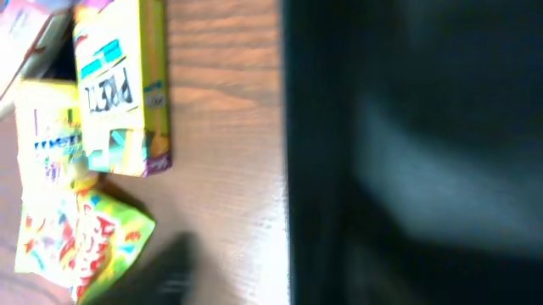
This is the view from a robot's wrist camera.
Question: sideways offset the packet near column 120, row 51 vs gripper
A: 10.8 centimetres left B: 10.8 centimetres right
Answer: A

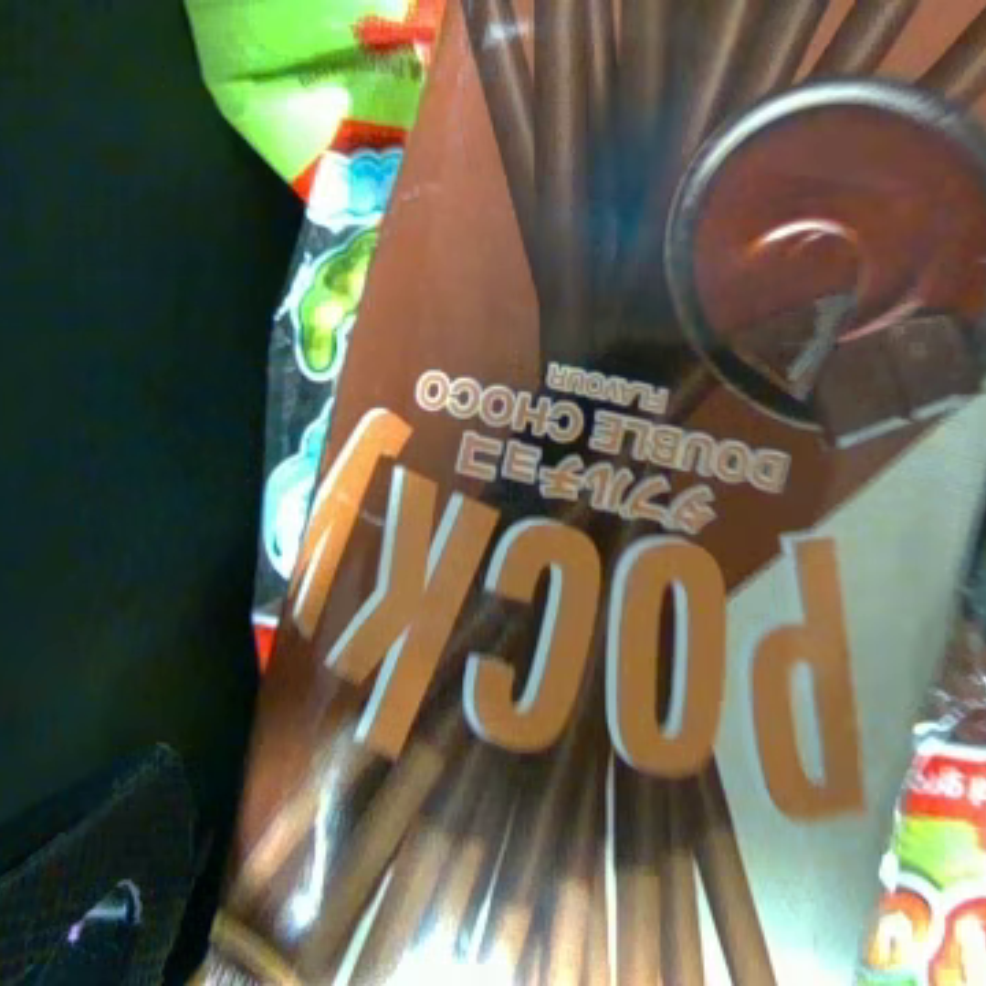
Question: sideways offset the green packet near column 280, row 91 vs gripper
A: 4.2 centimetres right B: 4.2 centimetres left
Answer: B

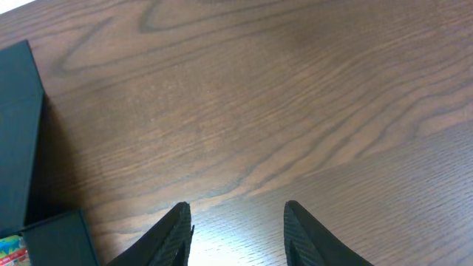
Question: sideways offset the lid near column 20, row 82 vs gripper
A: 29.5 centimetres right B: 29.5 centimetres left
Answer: B

